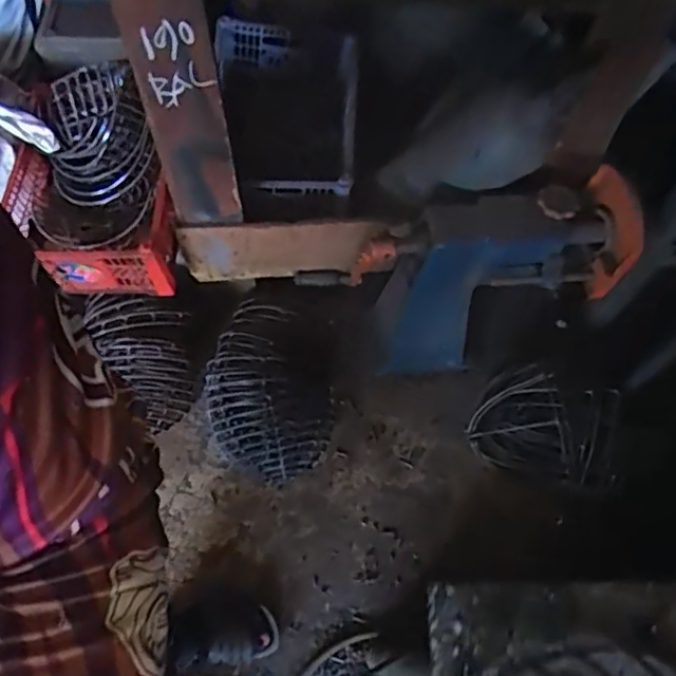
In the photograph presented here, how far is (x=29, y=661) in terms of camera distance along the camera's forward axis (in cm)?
23.0

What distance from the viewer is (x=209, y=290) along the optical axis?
1.331 meters

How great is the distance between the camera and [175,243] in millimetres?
1208

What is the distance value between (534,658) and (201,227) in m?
0.995

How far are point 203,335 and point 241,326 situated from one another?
3.09 inches

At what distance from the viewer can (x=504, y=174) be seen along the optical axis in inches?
41.52

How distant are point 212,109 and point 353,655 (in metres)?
0.945

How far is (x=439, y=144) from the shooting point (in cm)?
119.7

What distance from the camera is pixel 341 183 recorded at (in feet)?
3.975

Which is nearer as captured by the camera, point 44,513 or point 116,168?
point 44,513

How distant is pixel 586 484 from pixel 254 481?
0.640 m

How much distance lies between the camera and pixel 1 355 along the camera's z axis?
0.670ft

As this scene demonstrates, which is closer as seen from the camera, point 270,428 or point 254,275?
point 270,428

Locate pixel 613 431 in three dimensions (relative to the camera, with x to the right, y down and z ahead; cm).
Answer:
(51.9, 17.6, 118.4)

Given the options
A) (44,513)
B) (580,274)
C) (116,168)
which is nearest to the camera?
(44,513)

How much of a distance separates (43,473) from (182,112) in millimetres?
814

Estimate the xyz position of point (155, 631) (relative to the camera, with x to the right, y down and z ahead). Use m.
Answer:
(-0.078, 0.125, 0.267)

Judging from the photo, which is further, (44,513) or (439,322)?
(439,322)

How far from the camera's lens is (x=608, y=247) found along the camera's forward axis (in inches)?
42.65

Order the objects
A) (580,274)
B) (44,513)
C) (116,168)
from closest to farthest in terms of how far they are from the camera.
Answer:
(44,513) → (580,274) → (116,168)

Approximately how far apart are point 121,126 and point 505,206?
717mm

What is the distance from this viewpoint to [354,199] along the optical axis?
1230 millimetres

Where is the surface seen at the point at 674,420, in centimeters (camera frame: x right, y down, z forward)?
(61.6, 15.2, 115.0)
